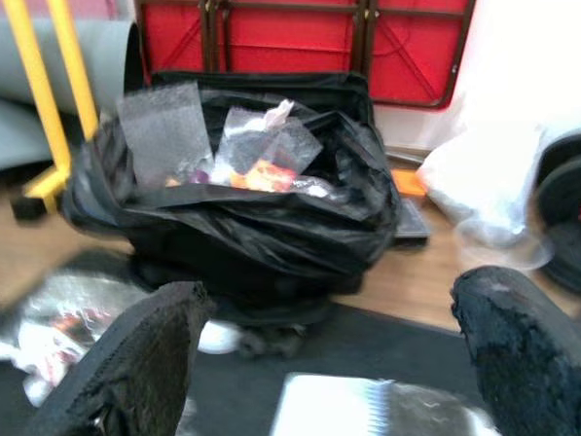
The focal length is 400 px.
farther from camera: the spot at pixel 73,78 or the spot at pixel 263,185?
Of the spot at pixel 73,78 and the spot at pixel 263,185, the one farther from the camera is the spot at pixel 73,78.
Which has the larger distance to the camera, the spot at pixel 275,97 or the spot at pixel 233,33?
Of the two, the spot at pixel 275,97 and the spot at pixel 233,33, the farther is the spot at pixel 233,33.
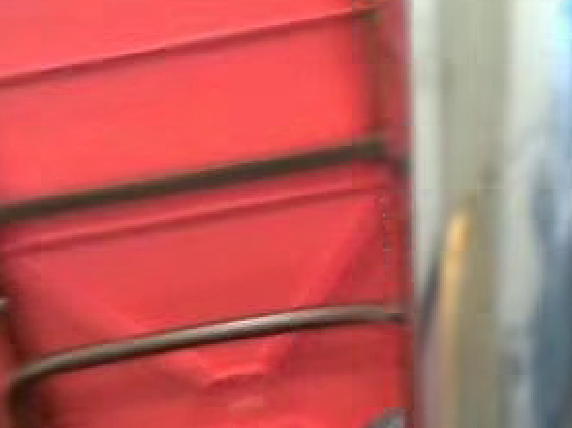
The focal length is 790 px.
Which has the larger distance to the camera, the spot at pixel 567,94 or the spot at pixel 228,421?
Of the two, the spot at pixel 567,94 and the spot at pixel 228,421, the farther is the spot at pixel 228,421.
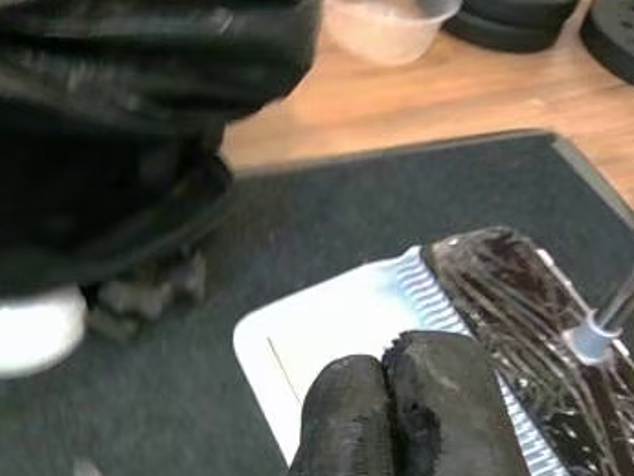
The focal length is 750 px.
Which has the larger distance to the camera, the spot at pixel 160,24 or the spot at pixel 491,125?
Of the two, the spot at pixel 160,24 and the spot at pixel 491,125, the farther is the spot at pixel 491,125.
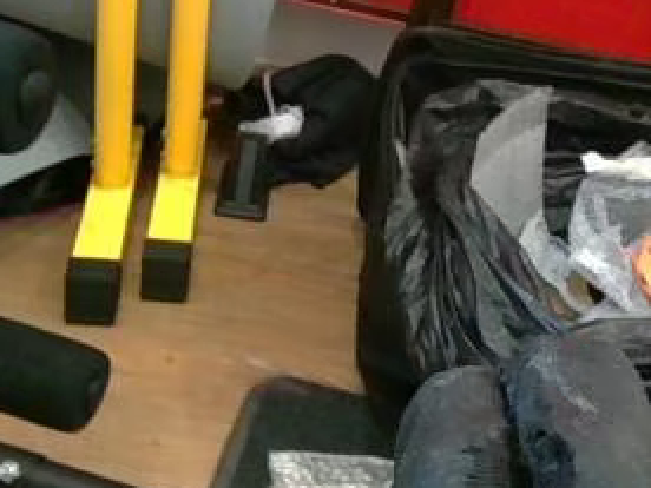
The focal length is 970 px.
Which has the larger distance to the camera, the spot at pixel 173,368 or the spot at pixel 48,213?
Of the two, the spot at pixel 173,368 and the spot at pixel 48,213, the farther is the spot at pixel 48,213.
